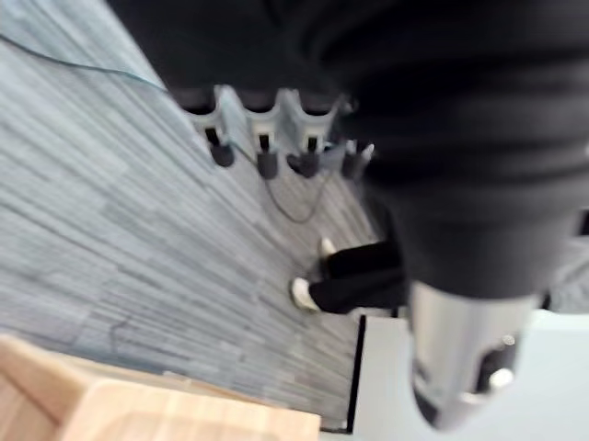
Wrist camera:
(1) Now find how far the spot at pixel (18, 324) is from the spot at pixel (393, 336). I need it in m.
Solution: 1.486 metres
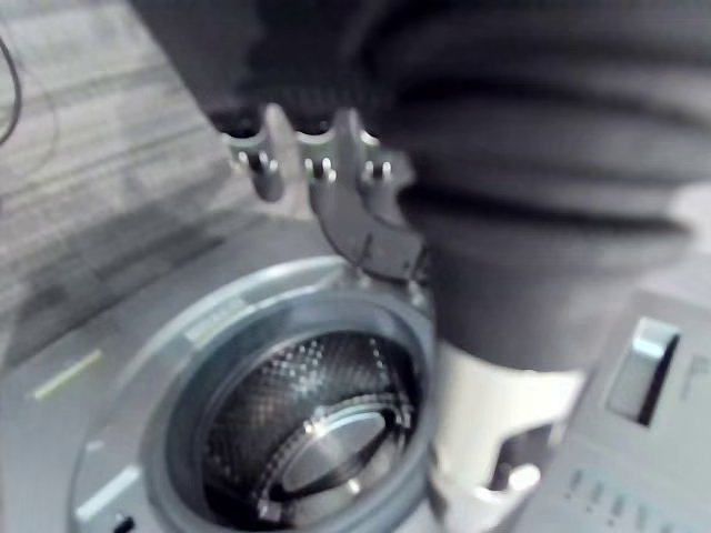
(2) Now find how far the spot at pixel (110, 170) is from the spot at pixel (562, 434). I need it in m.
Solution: 0.662 metres
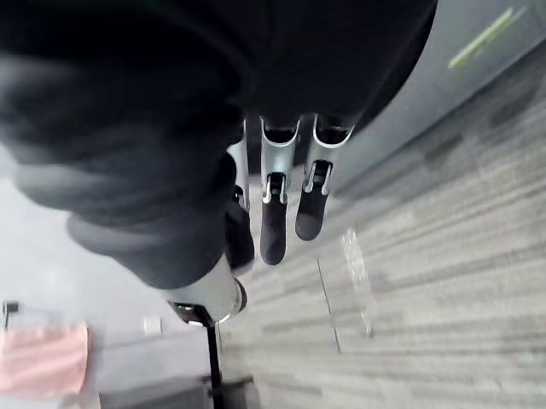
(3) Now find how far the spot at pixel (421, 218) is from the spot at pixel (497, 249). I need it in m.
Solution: 0.146 metres
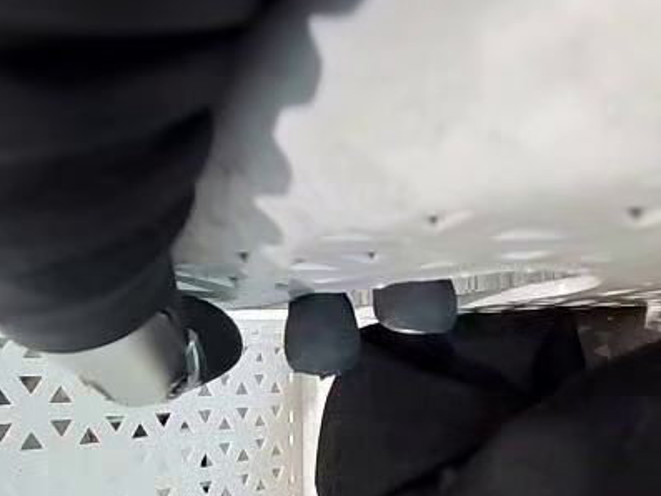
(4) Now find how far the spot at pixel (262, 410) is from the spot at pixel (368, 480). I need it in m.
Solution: 0.084 metres
